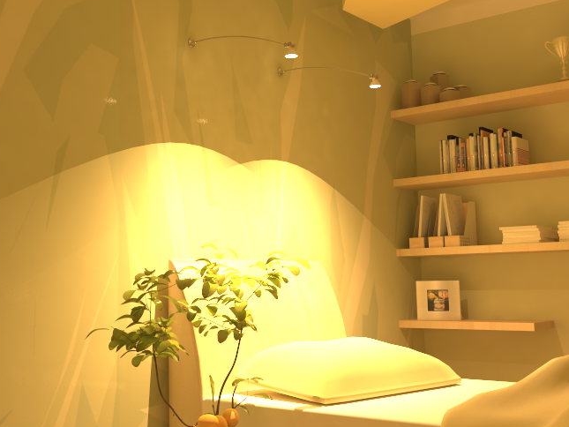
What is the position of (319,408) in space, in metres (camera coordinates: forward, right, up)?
(2.58, 0.11, -0.63)

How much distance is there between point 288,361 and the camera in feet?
9.36

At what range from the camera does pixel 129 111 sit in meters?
2.91

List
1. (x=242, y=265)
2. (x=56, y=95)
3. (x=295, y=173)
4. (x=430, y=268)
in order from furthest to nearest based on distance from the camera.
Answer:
(x=430, y=268), (x=295, y=173), (x=242, y=265), (x=56, y=95)

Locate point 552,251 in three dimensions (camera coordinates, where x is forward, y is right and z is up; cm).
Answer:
(425, 141, -20)

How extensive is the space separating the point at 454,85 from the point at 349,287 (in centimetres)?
145

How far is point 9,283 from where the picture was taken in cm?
244

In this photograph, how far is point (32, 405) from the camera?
2.48 meters

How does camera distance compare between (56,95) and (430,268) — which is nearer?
(56,95)

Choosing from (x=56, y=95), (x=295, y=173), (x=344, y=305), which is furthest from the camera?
(x=344, y=305)

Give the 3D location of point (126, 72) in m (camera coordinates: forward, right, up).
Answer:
(2.92, -0.60, 0.53)

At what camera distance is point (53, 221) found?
8.52 feet

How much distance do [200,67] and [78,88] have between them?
680 millimetres

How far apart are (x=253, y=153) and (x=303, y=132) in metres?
0.43

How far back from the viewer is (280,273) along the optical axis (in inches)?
106

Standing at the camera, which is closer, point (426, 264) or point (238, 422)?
point (238, 422)

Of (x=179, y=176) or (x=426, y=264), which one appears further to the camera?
(x=426, y=264)

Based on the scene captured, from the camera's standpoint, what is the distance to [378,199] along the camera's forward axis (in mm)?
4398

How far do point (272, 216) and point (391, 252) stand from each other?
1.11 metres

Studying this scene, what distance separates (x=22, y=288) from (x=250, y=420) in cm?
89

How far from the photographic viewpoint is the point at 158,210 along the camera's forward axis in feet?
9.85

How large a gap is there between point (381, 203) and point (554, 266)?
96 centimetres

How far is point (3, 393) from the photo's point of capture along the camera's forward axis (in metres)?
2.40
